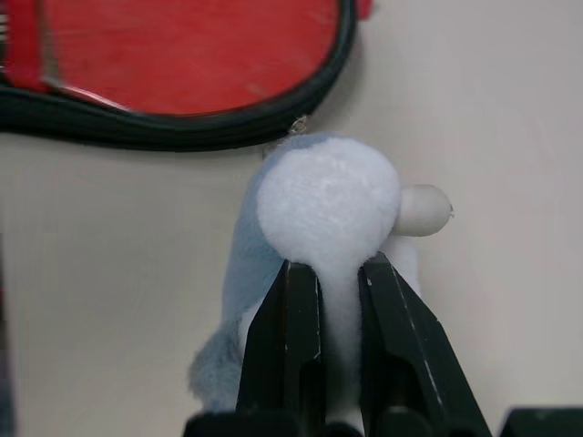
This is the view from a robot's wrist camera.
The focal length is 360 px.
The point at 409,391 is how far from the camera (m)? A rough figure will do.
0.06 metres.
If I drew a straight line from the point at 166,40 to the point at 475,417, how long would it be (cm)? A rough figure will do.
19 centimetres.
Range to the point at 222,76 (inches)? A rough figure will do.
7 inches.
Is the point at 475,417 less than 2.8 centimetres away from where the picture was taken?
No.
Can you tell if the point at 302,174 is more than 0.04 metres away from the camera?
Yes.
